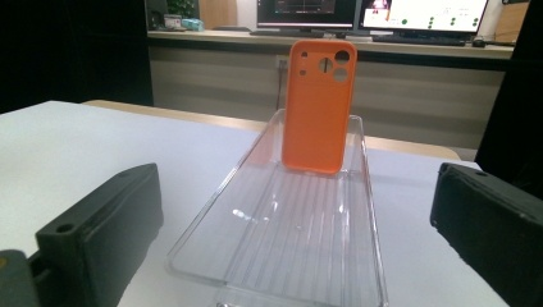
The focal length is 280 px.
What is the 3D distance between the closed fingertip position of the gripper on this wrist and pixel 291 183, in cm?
21.5

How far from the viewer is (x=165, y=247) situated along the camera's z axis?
23.4 cm

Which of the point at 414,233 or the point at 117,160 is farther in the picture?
the point at 117,160

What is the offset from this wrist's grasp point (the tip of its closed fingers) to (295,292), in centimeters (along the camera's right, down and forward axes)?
(0.8, 9.3, 8.5)

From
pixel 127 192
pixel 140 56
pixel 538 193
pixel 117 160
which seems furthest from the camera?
pixel 140 56

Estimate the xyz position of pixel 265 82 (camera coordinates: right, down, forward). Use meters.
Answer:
(-0.031, -0.391, 1.543)

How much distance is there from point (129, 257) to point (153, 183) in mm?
21

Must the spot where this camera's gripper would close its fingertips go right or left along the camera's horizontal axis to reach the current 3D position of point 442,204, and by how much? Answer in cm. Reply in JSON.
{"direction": "right", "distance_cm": 4.6}

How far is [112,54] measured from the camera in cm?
134.0

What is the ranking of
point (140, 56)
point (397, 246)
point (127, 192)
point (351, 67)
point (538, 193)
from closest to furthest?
1. point (127, 192)
2. point (397, 246)
3. point (351, 67)
4. point (538, 193)
5. point (140, 56)

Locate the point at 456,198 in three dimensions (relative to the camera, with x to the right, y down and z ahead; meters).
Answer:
(0.055, 0.014, 0.082)

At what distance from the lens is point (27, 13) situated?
1231mm

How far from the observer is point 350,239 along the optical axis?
246 mm

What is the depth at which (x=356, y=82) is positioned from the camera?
144.8cm

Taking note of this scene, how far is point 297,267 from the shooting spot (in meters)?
0.217

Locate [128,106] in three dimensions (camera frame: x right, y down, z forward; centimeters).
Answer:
(-32.8, -10.7, 63.8)

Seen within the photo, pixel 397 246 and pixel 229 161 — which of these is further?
pixel 229 161

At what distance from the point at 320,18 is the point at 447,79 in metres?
0.793

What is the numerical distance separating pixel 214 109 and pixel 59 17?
2.792 ft

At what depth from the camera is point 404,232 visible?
0.851 feet

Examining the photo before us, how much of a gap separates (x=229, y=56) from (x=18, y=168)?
1.318 m

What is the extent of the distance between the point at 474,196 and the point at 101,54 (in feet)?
5.351

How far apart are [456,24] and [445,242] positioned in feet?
5.354

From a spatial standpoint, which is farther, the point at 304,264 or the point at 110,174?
the point at 110,174

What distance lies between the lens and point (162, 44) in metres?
1.232

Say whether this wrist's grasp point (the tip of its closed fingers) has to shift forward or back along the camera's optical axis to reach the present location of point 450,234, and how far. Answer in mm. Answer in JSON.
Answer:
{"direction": "back", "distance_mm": 27}

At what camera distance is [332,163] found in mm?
341
